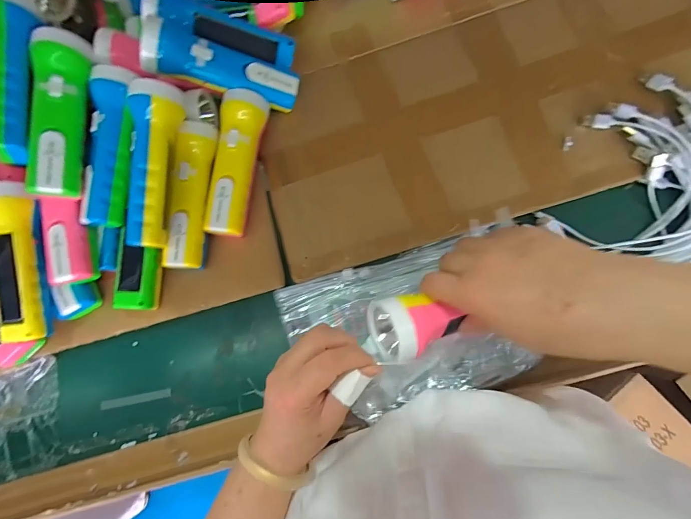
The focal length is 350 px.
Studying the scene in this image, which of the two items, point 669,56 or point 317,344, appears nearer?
point 317,344

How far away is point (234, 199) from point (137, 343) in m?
0.212

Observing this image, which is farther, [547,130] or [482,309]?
[547,130]

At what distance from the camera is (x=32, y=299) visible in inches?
13.93

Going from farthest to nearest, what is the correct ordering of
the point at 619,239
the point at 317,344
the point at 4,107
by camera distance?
the point at 619,239 > the point at 4,107 > the point at 317,344

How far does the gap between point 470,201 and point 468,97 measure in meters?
0.126

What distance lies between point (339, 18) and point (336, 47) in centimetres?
3.8

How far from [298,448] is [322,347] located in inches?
3.10

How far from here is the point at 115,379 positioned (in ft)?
1.338

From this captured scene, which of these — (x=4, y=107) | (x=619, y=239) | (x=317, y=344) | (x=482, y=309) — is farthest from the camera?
(x=619, y=239)

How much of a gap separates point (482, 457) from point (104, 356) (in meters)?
0.418

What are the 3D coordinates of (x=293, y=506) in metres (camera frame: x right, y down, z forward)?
(-0.045, 0.217, 0.303)

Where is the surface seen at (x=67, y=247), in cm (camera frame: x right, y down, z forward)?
(-28.7, -1.2, 35.7)

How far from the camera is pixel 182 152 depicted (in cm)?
38.9

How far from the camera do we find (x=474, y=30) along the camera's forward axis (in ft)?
1.404

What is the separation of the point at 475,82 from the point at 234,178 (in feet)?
0.980

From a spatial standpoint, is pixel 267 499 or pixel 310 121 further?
pixel 310 121

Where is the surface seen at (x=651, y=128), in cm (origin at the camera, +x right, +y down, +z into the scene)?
(32.1, -13.7, 37.7)

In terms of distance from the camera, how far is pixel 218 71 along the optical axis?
0.384 metres

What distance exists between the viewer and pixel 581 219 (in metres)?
0.384

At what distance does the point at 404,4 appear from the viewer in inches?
17.76

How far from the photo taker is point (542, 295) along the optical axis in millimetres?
213

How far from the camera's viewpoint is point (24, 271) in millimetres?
348
